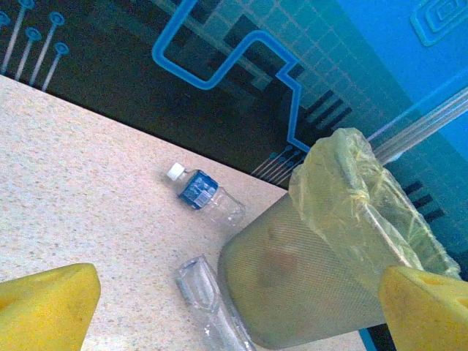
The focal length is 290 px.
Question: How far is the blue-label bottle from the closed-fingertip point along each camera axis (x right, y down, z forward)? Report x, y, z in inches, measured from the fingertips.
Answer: [-2.3, -0.2, 16.3]

